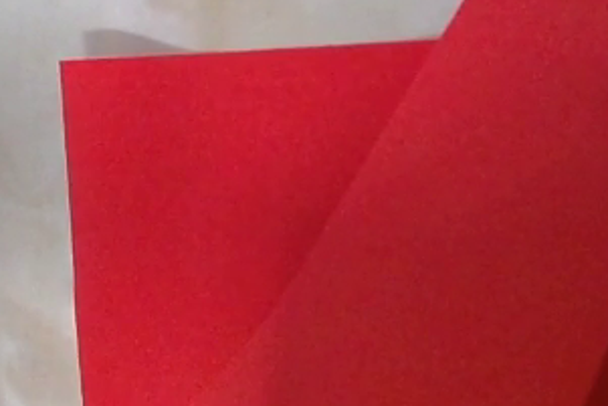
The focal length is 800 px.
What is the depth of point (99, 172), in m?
0.100
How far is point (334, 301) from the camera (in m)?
0.081
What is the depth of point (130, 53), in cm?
9.9
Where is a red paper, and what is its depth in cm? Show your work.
Location: (463, 285)
Endpoints: (334, 216), (582, 397)
Apparent size = √((582 - 334)² + (397 - 216)²) = 307 px
Real size ≈ 2.8 cm
Distance = focal length · real size / apparent size = 800 · 2.8 / 307 = 7.3 cm
